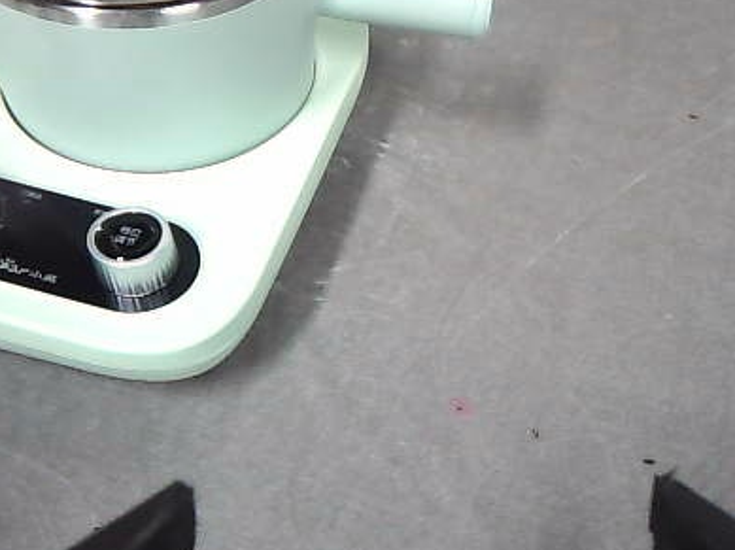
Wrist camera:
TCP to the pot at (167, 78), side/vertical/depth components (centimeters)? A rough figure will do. left by 10; up by 3; forward by 26
